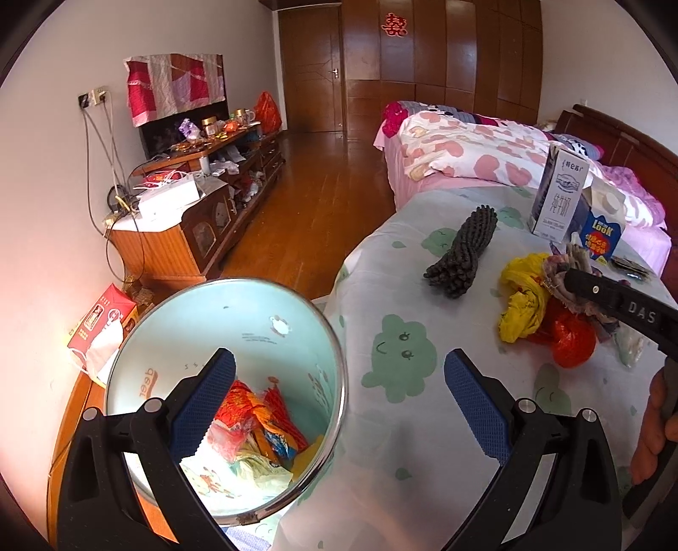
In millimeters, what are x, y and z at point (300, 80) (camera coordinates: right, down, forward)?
(-556, -2828, 2927)

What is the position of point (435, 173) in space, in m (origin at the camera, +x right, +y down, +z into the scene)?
(0.333, -0.364, 0.812)

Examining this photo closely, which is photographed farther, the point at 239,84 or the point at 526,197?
the point at 239,84

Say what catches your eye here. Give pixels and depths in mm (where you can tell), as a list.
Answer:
- bed (487, 148): 756 mm
- red bag (571, 336)
- mint trash bin (220, 339): 285 mm
- cluttered wooden cabinet (190, 211): 891 mm
- yellow bag (523, 296): 166 mm

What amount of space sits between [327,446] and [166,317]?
206 mm

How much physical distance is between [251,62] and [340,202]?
219.1 cm

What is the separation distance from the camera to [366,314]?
198 mm

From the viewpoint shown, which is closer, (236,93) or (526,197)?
(526,197)

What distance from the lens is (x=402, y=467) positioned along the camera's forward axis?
4.41 inches

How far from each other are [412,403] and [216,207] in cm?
120.3

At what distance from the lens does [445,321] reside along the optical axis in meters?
0.19

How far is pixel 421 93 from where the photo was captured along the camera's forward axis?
2.48 meters

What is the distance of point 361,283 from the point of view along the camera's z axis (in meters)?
0.23

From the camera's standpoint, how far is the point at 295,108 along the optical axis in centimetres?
323.1

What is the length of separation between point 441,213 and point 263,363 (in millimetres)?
299

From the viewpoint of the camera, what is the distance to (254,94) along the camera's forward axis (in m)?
2.33

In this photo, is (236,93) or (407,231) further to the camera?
(236,93)

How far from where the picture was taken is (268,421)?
0.29m
